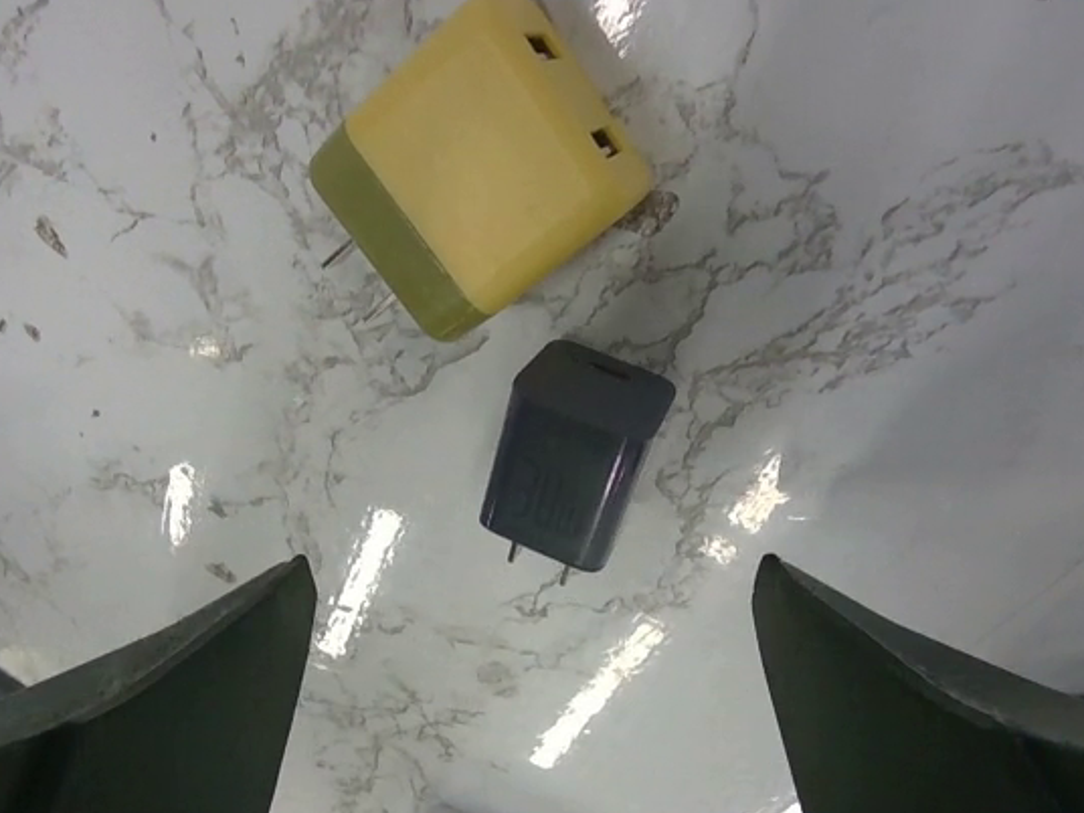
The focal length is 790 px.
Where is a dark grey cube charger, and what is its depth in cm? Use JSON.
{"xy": [577, 456], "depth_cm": 14.4}
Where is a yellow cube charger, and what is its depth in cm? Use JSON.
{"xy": [482, 164], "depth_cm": 12.6}
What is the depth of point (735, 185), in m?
0.139
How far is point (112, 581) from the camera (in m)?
0.268
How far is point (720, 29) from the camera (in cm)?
12.9
